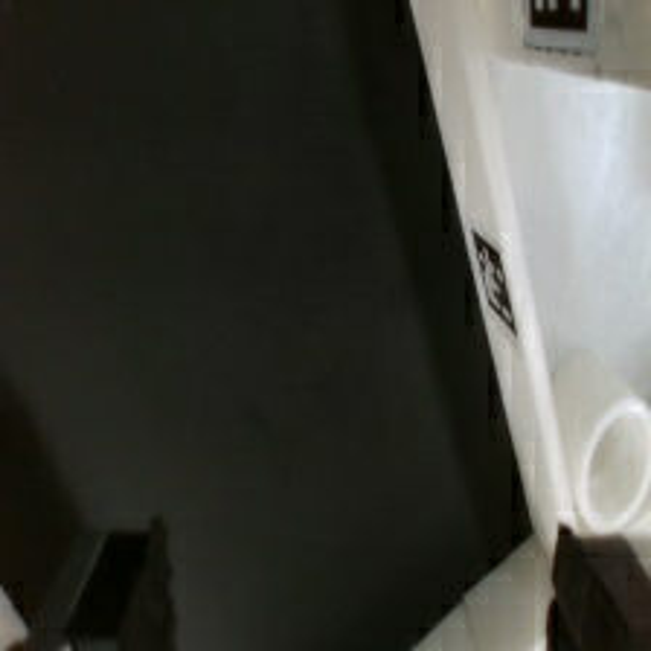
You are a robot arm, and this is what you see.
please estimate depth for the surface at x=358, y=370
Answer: Around 7.1 inches.
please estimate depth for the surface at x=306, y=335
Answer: Around 6.8 inches.
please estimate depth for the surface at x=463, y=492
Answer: Around 7.8 inches.
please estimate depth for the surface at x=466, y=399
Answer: Around 7.5 inches.
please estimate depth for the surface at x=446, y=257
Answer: Around 6.9 inches.
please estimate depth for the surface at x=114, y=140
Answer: Around 5.8 inches.
